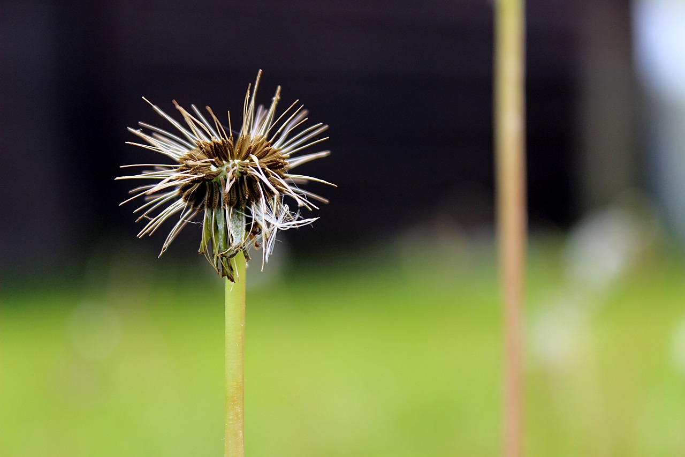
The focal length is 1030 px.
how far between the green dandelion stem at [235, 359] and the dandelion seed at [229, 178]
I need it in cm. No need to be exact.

roughly 2 cm

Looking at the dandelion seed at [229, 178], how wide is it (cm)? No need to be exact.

roughly 3 cm

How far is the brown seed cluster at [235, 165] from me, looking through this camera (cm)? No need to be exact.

roughly 13 cm

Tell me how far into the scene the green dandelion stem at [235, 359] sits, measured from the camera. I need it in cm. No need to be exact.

roughly 12 cm

